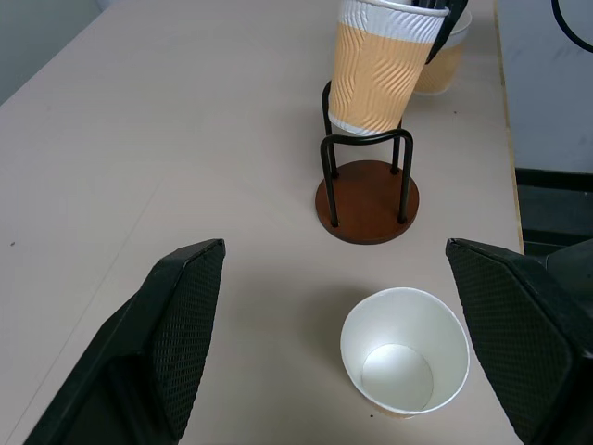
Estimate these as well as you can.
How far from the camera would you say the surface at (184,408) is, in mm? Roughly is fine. Depth: 73 mm.
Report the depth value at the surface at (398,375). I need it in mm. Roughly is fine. It's 274 mm away.
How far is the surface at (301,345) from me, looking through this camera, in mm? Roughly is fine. About 296 mm from the camera.
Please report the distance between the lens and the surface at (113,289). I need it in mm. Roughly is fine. Approximately 356 mm.
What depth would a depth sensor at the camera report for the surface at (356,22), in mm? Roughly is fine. 234 mm.
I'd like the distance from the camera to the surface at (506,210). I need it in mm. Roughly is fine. Approximately 343 mm.
